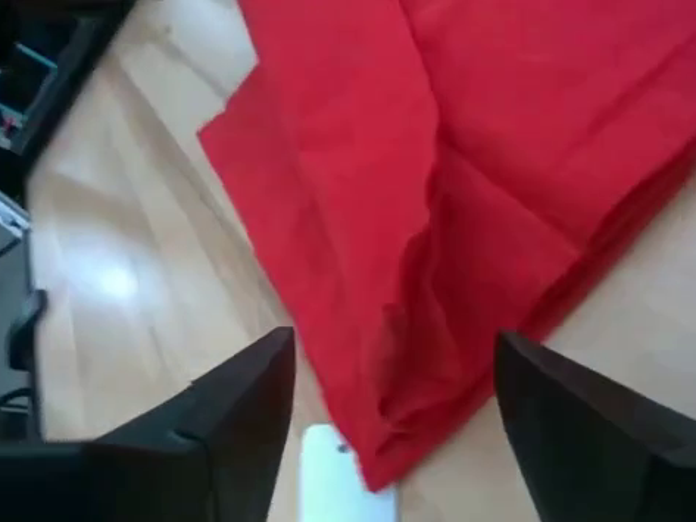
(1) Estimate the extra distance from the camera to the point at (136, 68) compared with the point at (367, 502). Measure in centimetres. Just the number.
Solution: 29.4
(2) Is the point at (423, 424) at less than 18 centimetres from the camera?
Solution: Yes.
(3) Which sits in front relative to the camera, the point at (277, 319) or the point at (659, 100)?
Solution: point at (659, 100)
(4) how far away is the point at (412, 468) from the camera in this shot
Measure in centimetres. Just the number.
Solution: 13.6
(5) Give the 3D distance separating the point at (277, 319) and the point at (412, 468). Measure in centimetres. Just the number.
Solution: 8.3
